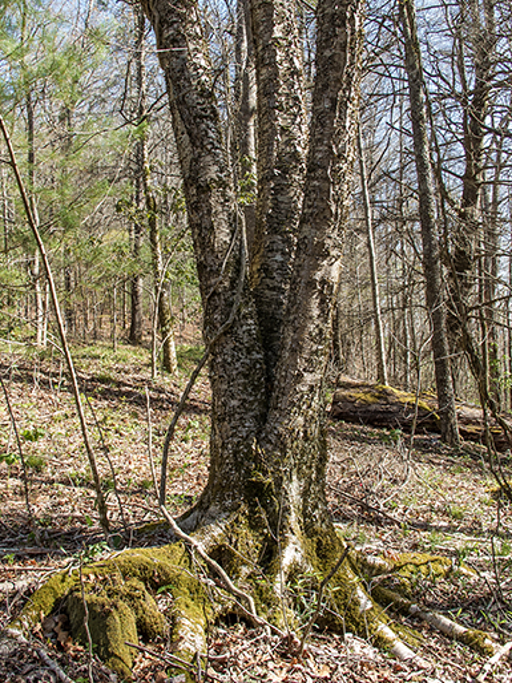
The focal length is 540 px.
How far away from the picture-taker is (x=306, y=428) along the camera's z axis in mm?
3033

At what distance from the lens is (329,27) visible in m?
2.94

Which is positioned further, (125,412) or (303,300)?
(125,412)

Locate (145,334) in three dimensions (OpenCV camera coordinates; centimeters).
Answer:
(-414, -28, 2006)

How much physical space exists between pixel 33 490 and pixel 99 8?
12.0 metres

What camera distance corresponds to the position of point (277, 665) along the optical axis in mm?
2495

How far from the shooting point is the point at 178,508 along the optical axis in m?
4.59

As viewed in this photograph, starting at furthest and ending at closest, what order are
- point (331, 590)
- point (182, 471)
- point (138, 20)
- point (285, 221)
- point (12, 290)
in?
point (138, 20) > point (12, 290) > point (182, 471) > point (285, 221) > point (331, 590)

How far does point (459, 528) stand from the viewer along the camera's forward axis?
15.9 feet

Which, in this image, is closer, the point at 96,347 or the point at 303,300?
the point at 303,300

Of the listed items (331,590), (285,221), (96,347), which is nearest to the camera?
(331,590)

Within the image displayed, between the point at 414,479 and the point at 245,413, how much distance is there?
3.99 meters

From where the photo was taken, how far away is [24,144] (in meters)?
6.76

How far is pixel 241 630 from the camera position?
2.67 meters

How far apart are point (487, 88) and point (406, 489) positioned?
4.60m

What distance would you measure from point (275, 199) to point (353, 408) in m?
7.28

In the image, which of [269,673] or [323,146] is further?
[323,146]

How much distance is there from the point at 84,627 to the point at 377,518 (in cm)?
305

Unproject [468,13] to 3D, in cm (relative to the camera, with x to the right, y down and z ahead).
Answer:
(264, -408, 656)

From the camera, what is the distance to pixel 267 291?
3351mm

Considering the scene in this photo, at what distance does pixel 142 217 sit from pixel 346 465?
672cm

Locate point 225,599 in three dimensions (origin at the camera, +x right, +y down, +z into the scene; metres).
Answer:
(-0.15, 1.27, 2.69)

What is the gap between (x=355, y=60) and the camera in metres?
2.95
